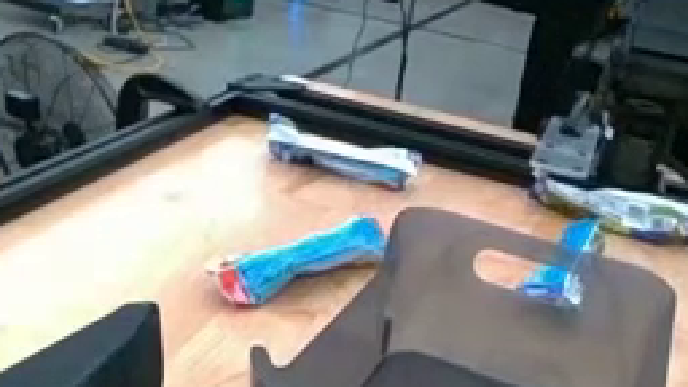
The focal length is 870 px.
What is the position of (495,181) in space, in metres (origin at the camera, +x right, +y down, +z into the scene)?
(0.134, -0.011, 0.764)

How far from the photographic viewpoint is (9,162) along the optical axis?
2156mm

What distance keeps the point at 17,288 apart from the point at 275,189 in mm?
237

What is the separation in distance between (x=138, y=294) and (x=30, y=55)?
66.57 inches

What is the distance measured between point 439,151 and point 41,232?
37.4 centimetres

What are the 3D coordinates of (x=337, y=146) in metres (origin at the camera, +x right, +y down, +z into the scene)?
(-0.005, -0.039, 0.718)

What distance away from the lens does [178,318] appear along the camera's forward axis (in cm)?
47.3

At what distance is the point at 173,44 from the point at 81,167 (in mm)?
3238

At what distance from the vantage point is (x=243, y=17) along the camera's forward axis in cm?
452.3

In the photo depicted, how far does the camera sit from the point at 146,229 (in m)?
0.568

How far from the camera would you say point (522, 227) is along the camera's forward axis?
0.677m

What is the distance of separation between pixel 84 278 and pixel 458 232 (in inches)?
8.38

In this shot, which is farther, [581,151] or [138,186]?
[581,151]

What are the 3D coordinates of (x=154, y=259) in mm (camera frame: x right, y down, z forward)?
(-115, 40, 531)

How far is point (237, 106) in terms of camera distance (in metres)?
0.823

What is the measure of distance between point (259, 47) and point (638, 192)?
3.211m

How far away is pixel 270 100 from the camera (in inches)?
32.79

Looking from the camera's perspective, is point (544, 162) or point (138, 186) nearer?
point (138, 186)

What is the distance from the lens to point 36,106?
6.742 ft

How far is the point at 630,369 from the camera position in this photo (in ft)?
1.389
